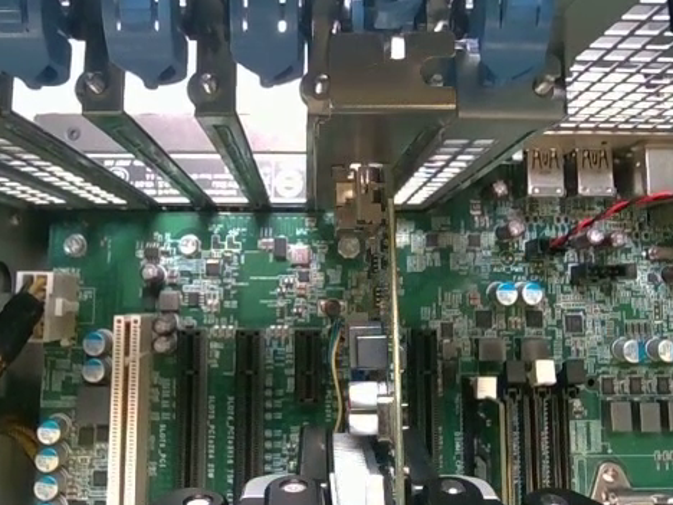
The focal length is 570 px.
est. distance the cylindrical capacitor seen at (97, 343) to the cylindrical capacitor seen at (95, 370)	0.9 cm
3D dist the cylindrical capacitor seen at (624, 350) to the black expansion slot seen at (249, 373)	13.2 cm
